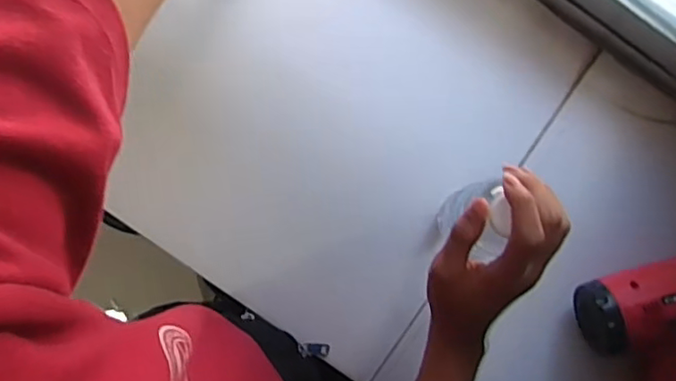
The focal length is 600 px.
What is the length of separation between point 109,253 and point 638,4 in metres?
0.517

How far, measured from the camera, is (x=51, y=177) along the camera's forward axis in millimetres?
204

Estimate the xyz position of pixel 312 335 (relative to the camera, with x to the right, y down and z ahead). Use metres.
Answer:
(-0.025, 0.146, 0.597)

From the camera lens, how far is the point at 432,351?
45.2 cm

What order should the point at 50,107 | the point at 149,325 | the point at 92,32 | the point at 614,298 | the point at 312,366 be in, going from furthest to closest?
1. the point at 312,366
2. the point at 614,298
3. the point at 149,325
4. the point at 92,32
5. the point at 50,107

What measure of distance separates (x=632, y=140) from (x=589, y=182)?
0.061 metres

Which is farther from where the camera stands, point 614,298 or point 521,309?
point 521,309

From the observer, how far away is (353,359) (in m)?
0.588

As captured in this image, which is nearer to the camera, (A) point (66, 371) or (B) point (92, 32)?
(A) point (66, 371)

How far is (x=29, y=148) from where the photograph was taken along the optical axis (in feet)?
0.629

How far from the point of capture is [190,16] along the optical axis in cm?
61.1

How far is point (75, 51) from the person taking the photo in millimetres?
219

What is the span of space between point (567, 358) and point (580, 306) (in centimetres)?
5.9

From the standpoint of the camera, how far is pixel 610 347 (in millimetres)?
515

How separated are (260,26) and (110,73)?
396 mm

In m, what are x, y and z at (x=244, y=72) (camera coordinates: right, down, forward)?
(-0.092, -0.116, 0.617)

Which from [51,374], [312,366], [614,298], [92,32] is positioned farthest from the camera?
[312,366]

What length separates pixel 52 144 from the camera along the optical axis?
0.651ft

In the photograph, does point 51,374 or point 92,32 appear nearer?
point 51,374

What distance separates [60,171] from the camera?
0.673 ft

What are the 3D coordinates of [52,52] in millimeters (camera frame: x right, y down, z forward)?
(-95, -45, 210)

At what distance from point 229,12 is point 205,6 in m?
0.023
